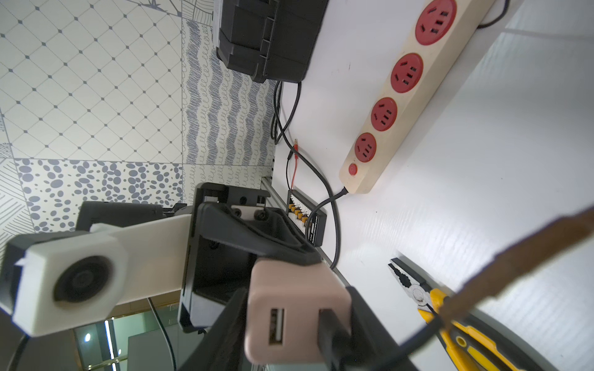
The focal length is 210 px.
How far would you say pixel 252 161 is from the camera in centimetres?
73.4

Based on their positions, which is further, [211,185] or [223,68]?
[223,68]

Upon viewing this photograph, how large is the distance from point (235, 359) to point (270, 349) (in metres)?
0.015

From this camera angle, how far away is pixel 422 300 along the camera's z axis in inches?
9.06

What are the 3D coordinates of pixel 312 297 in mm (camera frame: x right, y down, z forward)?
(7, 40, 76)

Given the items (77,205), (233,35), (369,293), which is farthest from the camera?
(77,205)

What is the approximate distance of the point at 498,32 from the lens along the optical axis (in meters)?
0.183

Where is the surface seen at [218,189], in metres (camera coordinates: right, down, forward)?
(-0.058, 0.005, 0.161)

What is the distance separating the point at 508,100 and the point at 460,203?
0.302 feet

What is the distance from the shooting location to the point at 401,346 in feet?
0.204

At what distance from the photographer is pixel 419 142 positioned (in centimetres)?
24.6

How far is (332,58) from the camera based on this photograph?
1.279ft

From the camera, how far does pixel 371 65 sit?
30.8cm

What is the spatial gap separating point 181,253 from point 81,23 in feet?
1.978

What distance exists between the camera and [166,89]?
1.822ft

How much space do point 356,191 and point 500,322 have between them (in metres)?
0.182

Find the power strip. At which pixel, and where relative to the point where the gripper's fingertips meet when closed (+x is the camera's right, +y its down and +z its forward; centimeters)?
(402,96), offset (11.9, -14.0, 13.6)

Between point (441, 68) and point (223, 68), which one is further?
point (223, 68)
